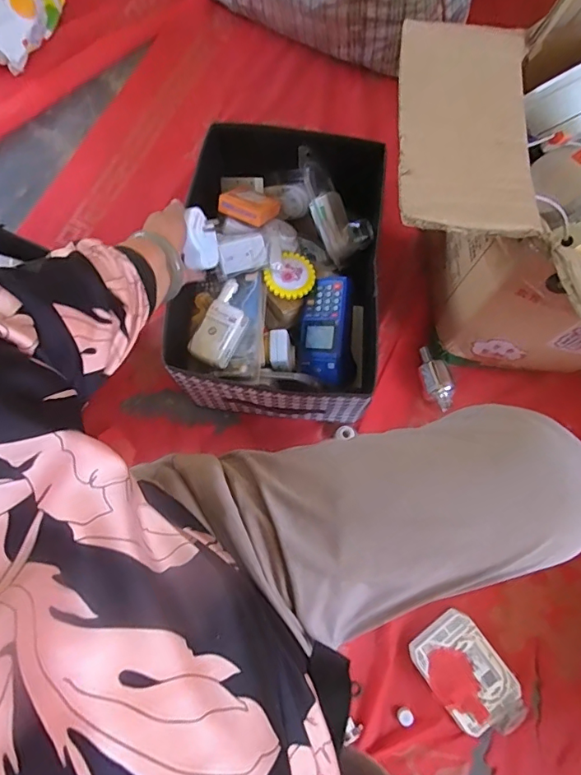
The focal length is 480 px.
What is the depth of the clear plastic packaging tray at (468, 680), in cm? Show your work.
Opposite edges: (429, 625), (510, 732)
True size: about 19.6 cm
Size in pixels = sqrt((510 - 429)^2 + (732 - 625)^2) = 134 px
Depth = focal length * true size / size in pixels = 480 * 19.6 / 134 = 70.2 cm
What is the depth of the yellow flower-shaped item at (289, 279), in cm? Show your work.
Opposite edges: (263, 276), (316, 276)
True size: about 8.0 cm
Size in pixels = 316 - 263 = 53 px
Depth = focal length * true size / size in pixels = 480 * 8.0 / 53 = 72.5 cm
